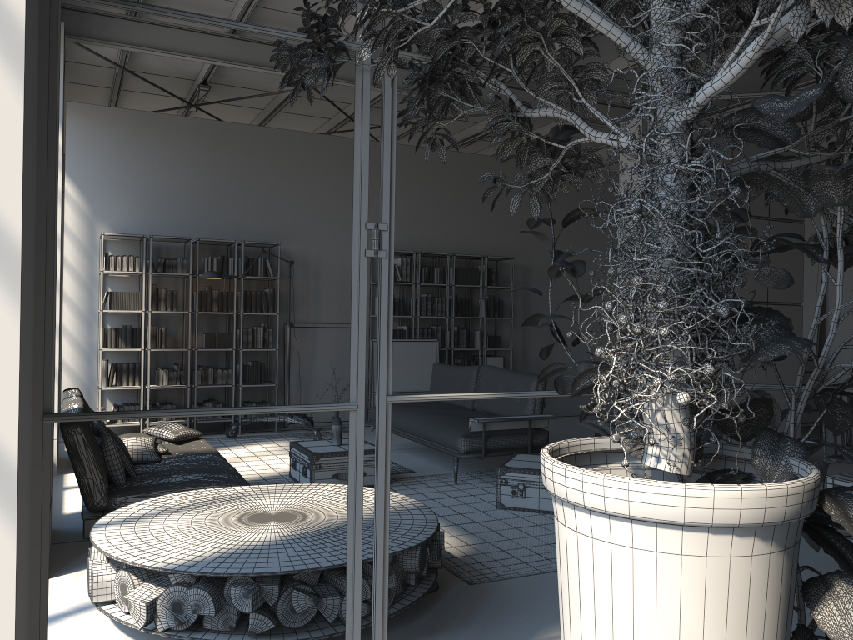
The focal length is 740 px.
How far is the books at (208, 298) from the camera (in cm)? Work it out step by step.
Edge pixels: (207, 285), (208, 311)
Physical size: about 30.0 cm
Apparent size = sqrt((208 - 207)^2 + (311 - 285)^2) = 26 px
Depth = focal length * physical size / apparent size = 740 * 30.0 / 26 = 853.8 cm
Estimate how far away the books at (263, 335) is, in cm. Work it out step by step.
Edge pixels: (263, 323), (264, 348)
Physical size: about 30.0 cm
Apparent size = sqrt((264 - 263)^2 + (348 - 323)^2) = 25 px
Depth = focal length * physical size / apparent size = 740 * 30.0 / 25 = 888.0 cm
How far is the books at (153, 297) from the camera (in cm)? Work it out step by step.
Edge pixels: (154, 283), (153, 310)
Physical size: about 30.3 cm
Apparent size = sqrt((154 - 153)^2 + (310 - 283)^2) = 27 px
Depth = focal length * physical size / apparent size = 740 * 30.3 / 27 = 830.4 cm
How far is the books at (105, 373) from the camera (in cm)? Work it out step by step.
Edge pixels: (105, 359), (104, 386)
Physical size: about 30.3 cm
Apparent size = sqrt((105 - 104)^2 + (386 - 359)^2) = 27 px
Depth = focal length * physical size / apparent size = 740 * 30.3 / 27 = 830.4 cm
